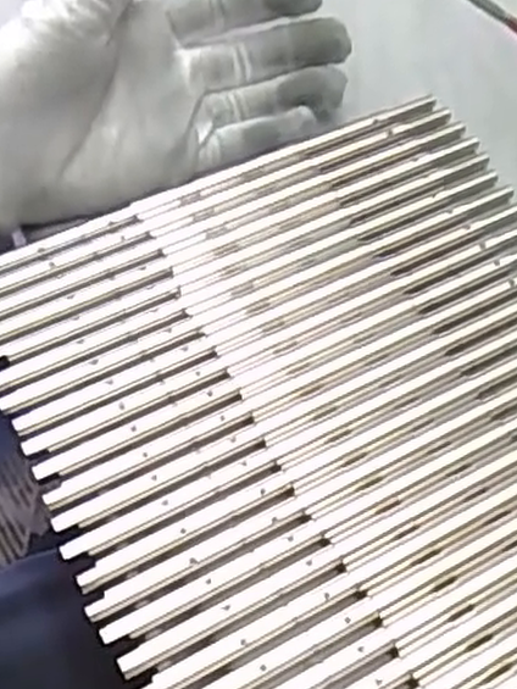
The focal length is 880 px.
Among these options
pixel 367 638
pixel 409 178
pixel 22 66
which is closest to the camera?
pixel 367 638

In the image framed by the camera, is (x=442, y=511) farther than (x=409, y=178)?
No

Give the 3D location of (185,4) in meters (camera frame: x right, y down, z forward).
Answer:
(-0.027, -0.130, 0.349)

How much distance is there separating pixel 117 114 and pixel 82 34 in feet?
0.115

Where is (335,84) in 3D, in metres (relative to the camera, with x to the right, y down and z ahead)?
(0.033, -0.108, 0.374)

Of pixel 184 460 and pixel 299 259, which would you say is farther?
pixel 299 259

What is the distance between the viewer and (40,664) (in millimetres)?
321

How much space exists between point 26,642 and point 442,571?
165 millimetres

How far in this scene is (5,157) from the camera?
1.072 feet

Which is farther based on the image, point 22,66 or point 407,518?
point 22,66

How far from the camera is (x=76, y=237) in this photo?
0.342 m

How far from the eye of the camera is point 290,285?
328 millimetres

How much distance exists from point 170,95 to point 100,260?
0.233 ft

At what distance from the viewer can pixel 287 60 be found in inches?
14.40

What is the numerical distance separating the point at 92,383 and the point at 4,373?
0.030 meters

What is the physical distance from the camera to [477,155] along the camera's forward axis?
367mm

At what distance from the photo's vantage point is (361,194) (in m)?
0.354

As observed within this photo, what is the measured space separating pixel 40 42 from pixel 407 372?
0.171 meters

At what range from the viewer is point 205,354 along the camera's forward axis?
1.020ft

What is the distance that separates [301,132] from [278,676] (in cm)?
22.0

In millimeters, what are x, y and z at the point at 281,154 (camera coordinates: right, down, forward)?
(10, -77, 364)

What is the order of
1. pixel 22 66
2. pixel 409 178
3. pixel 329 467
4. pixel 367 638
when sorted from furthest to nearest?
1. pixel 409 178
2. pixel 22 66
3. pixel 329 467
4. pixel 367 638

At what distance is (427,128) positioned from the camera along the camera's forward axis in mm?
374
